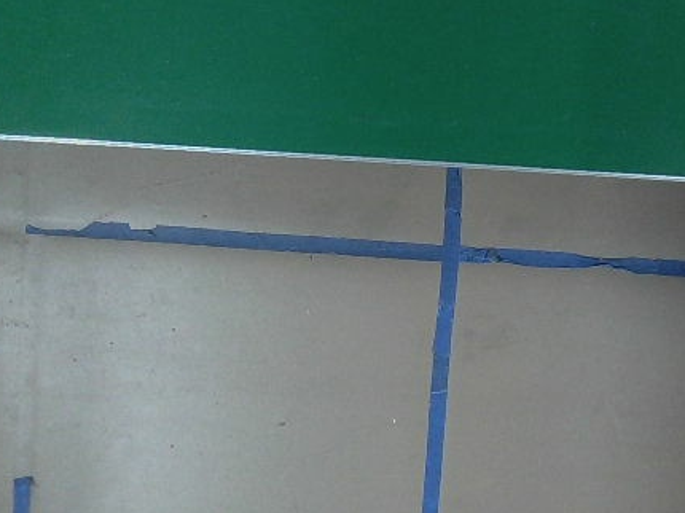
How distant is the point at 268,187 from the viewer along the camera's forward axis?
43.3 cm

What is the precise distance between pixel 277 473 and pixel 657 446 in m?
0.231

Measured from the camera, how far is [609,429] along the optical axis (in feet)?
1.425

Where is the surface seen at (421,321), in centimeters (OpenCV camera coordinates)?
(4.7, 3.8, 43.5)

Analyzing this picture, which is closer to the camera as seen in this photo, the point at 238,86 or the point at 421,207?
the point at 238,86

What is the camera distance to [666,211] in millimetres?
424

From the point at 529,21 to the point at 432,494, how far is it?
27.5cm

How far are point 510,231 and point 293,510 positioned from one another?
21.2cm

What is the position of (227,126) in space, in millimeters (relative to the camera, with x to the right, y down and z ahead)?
(-55, -63, 361)

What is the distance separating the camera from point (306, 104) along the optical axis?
359mm

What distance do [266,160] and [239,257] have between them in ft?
0.193

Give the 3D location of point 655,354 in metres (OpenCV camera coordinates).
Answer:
(0.188, 0.059, 0.430)

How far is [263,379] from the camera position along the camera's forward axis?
1.447 ft

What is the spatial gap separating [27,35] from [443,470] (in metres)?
0.324

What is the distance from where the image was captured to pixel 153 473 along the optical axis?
448 millimetres

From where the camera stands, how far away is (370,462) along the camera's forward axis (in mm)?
442

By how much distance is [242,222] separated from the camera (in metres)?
0.435

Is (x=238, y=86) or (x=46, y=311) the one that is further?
(x=46, y=311)

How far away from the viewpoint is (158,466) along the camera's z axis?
1.468 feet

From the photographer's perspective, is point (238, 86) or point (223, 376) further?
point (223, 376)

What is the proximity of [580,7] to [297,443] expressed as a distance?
0.288 meters
